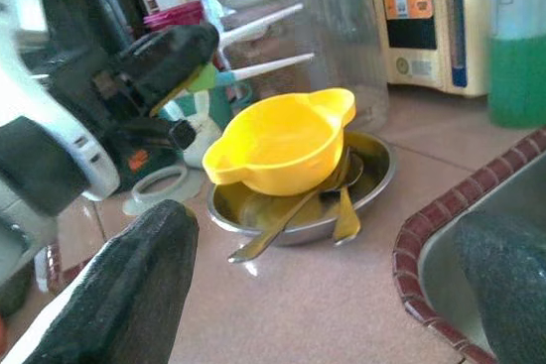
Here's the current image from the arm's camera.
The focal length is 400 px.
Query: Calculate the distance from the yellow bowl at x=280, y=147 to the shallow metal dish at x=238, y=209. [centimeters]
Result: Roughly 6.9 cm
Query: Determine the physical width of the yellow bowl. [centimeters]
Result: Roughly 11.4 cm
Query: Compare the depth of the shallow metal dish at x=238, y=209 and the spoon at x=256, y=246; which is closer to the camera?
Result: The spoon
